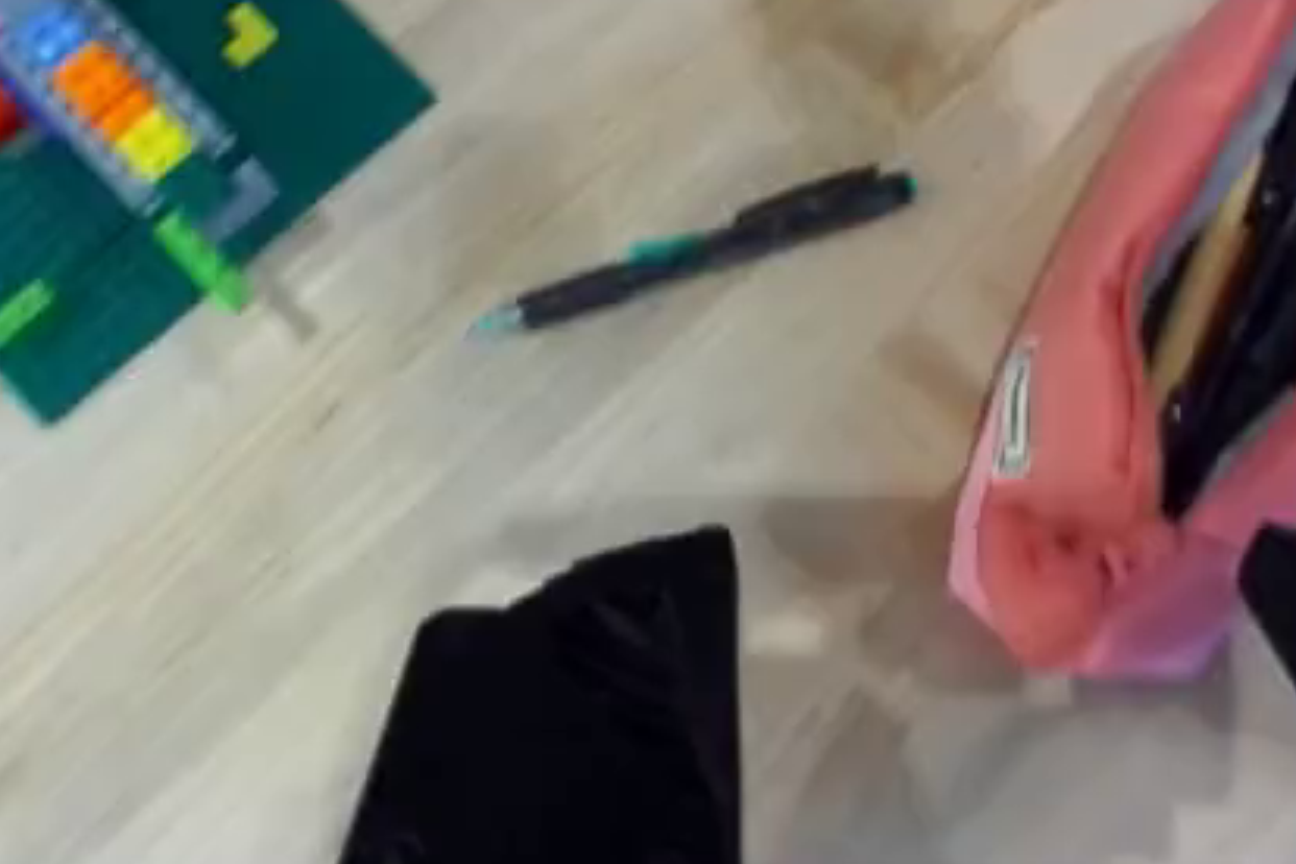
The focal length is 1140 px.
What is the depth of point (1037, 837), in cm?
33.4
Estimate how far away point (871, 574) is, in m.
0.345
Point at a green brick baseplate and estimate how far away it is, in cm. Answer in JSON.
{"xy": [48, 255], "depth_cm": 35.7}
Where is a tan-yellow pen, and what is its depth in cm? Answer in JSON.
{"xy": [1213, 277], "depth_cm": 31.8}
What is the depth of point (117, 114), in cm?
30.5
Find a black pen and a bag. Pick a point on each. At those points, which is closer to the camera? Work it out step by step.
Black pen: pixel (715, 242), depth ≈ 35.4 cm
Bag: pixel (1087, 580), depth ≈ 26.4 cm
Compare the depths: 26.4 < 35.4
Answer: bag
